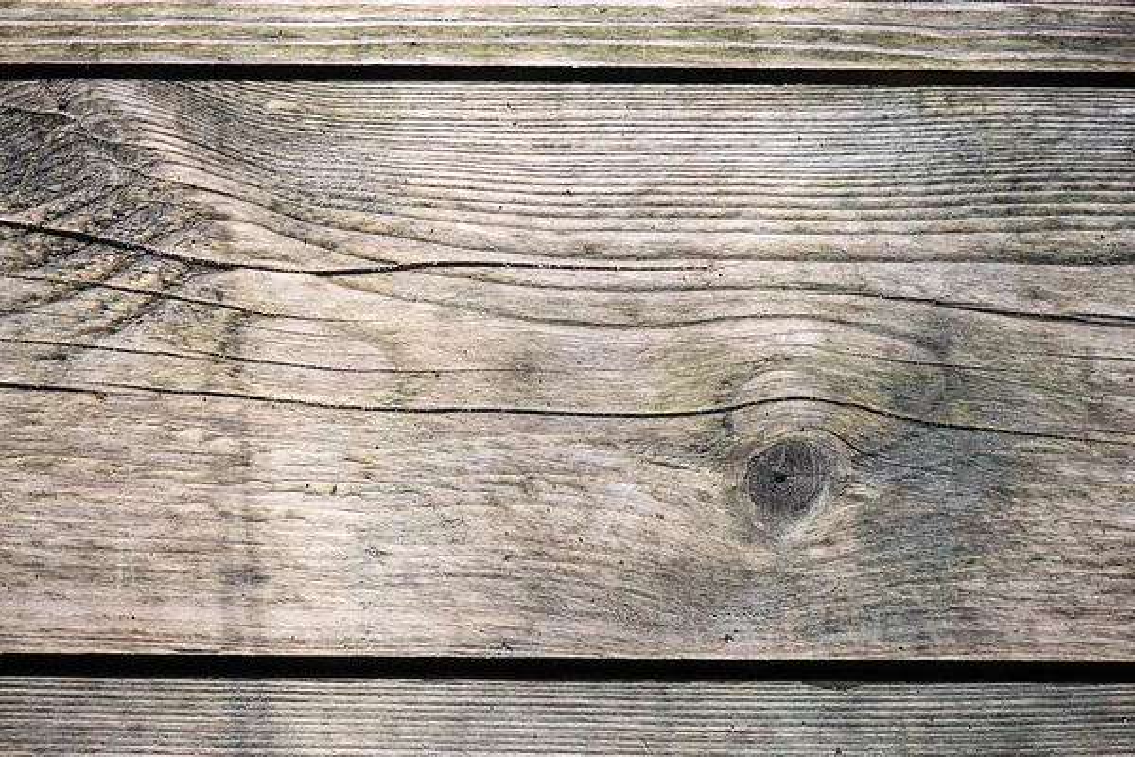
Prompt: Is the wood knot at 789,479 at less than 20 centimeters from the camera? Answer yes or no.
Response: no

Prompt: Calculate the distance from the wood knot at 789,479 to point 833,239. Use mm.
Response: 60

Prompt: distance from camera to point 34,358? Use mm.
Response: 379

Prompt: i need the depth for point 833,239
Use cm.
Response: 38.2

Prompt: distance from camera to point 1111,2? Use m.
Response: 0.386

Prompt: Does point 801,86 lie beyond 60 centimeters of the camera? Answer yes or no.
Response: no

